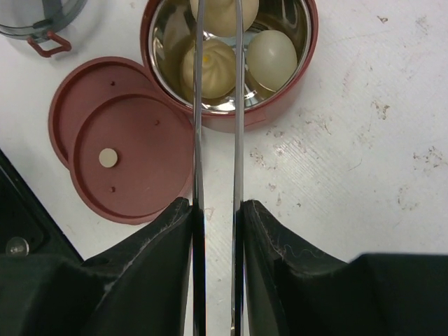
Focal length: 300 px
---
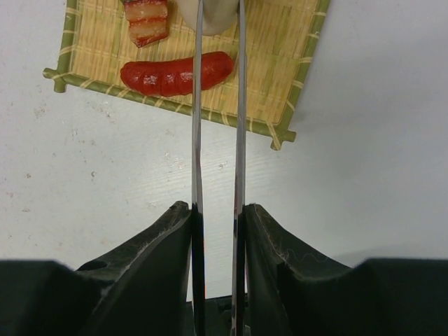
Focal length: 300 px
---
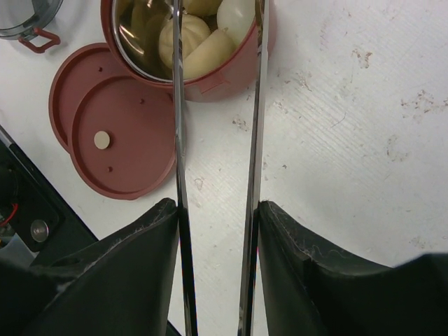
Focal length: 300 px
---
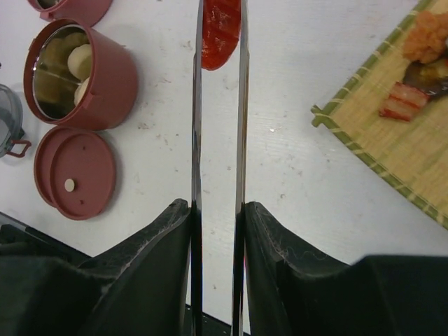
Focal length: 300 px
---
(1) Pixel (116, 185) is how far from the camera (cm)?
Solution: 47.6 centimeters
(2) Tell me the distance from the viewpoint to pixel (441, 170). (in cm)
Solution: 29.0 centimeters
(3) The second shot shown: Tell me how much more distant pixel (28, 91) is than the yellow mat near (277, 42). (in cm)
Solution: 5.0 centimeters
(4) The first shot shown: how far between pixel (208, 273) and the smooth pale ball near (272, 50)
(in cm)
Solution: 23.2 centimeters
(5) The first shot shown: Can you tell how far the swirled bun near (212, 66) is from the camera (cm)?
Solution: 29.5 centimeters
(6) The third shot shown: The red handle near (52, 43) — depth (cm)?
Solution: 38.1 centimeters
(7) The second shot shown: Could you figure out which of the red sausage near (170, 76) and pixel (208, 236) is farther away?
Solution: pixel (208, 236)
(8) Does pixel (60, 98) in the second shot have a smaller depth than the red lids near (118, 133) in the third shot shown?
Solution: yep
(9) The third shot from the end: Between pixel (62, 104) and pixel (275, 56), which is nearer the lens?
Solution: pixel (275, 56)
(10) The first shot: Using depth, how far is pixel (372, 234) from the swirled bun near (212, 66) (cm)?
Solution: 22.8 centimeters
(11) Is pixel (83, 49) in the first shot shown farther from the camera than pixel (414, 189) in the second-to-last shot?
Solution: yep
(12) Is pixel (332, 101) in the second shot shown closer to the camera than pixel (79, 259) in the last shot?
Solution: yep
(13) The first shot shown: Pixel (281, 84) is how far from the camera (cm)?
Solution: 28.8 centimeters
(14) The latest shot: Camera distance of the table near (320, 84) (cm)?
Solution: 34.9 centimeters
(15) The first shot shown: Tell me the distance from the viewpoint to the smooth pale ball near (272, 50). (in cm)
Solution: 28.2 centimeters
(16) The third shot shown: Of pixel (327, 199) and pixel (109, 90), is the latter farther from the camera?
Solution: yep
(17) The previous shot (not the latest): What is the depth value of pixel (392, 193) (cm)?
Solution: 28.2 centimeters
